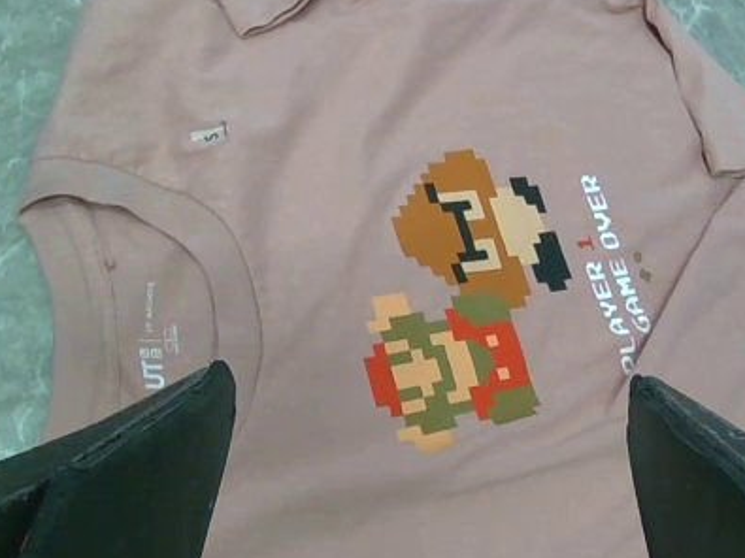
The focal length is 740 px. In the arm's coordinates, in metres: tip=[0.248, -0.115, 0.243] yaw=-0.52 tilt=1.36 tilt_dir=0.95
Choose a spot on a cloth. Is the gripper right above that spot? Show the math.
Cloth: pixel (436, 212)
Spot straight below the gripper: (234, 535)
Gap right in the picture ≈ 0.091 m
Gap up in the picture ≈ 0.196 m
Picture right, in the arm's axes = (cos(yaw), sin(yaw)) = (cos(-0.52), sin(-0.52)) = (0.868, -0.497)
Picture up, in the arm's axes = (-sin(yaw), cos(yaw)) = (0.497, 0.868)
Move = gap right × picture right + gap up × picture up = 0.091 × (0.868, -0.497) + 0.196 × (0.497, 0.868) = (0.176, 0.125) m
Target = tip + move = (0.248, -0.115) + (0.176, 0.125) = (0.424, 0.010) m
Distance to move = √(0.176² + 0.125²) = 0.216 m
Lined up (within 0.02 m)? 0.216 ≥ 0.02, so no
